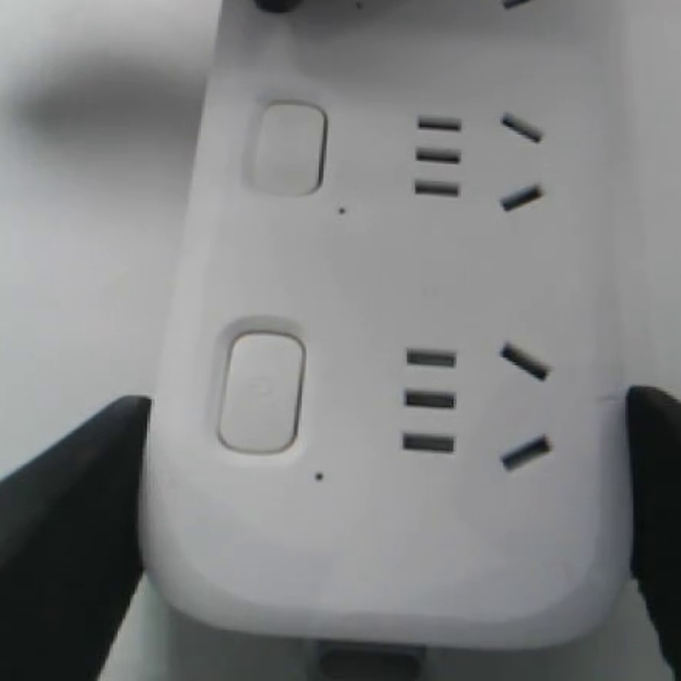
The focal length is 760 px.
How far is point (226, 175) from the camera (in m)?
0.118
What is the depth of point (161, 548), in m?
0.101
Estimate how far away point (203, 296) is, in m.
0.112
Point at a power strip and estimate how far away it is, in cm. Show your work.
Location: (393, 287)
Opposite edges: (177, 293), (613, 293)
Span in the image = 613 - 177 = 436 px
Real span ~ 6.5 cm
Depth = focal length * real span / span in the image = 760 * 6.5 / 436 = 11.3 cm
